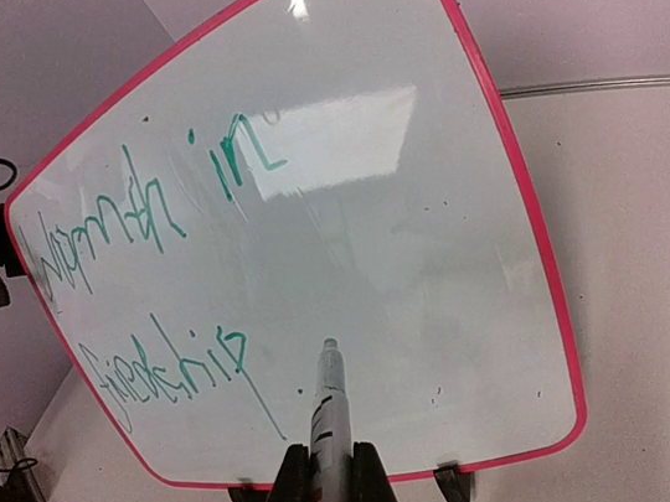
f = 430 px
- the spot at (101, 58) depth from viewpoint (mm): 641
- the white marker @ (330, 417) depth from viewpoint (mm): 103
- the spot at (351, 281) depth from viewpoint (mm): 206
- the spot at (251, 84) depth from viewpoint (mm): 184
- the spot at (570, 475) depth from viewpoint (mm): 208
- the spot at (89, 422) depth from viewpoint (mm): 486
- the spot at (535, 438) range from camera (mm): 207
